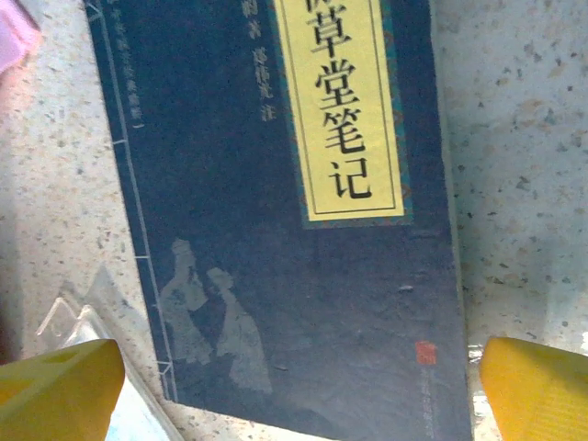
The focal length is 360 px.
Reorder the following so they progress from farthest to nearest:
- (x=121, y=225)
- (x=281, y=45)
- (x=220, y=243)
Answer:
(x=121, y=225), (x=220, y=243), (x=281, y=45)

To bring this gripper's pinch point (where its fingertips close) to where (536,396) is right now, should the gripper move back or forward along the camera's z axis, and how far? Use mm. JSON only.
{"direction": "back", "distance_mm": 20}

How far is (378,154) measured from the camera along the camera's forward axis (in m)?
0.10

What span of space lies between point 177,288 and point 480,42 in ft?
0.44

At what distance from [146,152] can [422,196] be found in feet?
0.34

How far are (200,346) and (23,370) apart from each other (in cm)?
7.7

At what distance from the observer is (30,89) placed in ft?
0.58

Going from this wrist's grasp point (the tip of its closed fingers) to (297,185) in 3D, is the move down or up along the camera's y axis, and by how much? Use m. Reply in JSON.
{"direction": "up", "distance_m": 0.047}

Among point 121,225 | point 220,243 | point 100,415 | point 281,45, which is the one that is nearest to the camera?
point 100,415

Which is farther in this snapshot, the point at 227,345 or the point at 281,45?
the point at 227,345

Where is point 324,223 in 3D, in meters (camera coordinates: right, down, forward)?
(0.009, 0.000, 0.111)

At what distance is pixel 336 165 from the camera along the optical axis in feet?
0.35

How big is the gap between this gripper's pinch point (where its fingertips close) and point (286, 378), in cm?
4.3

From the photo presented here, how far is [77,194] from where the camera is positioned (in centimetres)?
17.6

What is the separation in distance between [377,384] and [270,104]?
0.308 feet

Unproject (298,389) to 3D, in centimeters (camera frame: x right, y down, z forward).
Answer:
(0.1, 5.9, 12.8)

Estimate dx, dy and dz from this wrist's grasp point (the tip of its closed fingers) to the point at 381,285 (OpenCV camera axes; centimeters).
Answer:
(2.4, -1.7, 1.3)

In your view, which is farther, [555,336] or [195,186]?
[195,186]

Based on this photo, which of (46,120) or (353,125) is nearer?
(353,125)

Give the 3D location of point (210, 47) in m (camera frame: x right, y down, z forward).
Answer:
(-0.028, -0.058, 0.117)

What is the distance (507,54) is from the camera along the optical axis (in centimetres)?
9.5

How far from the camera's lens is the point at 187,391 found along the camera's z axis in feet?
0.50

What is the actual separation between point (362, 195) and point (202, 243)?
64mm

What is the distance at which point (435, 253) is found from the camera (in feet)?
0.32

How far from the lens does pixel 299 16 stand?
0.10 meters

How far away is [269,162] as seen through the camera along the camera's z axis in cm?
11.6

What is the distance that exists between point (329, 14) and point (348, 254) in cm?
6.8
